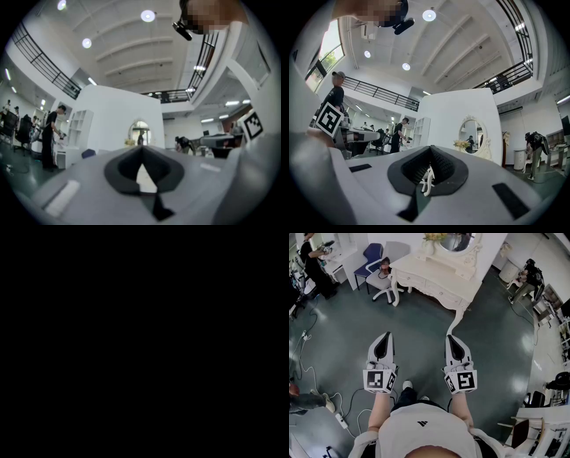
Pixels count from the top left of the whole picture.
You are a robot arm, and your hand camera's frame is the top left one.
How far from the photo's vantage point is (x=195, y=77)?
237.8cm

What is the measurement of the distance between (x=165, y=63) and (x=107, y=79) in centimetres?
501.9

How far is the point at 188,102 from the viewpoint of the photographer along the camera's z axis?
281.8 cm

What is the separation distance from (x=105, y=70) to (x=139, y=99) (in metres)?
5.07

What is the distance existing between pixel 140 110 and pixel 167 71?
4847mm

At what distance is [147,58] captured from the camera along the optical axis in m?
3.85

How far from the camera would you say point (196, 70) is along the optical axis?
2289 millimetres

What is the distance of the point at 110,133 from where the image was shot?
4.689 ft

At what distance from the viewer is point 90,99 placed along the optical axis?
7.163ft

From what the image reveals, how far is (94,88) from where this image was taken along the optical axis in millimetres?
2478

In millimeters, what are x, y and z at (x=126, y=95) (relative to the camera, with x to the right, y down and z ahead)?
(-413, -480, 1808)

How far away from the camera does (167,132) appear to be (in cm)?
349.0

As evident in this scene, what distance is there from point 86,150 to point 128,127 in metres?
1.34

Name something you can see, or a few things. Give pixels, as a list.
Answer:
- distant mirror (141, 132)

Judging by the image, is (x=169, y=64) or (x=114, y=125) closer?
(x=114, y=125)

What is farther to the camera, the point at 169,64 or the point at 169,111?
the point at 169,64

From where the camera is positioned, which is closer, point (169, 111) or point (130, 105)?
point (130, 105)

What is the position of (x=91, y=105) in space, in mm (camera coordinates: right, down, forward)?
(-1771, -246, 2026)
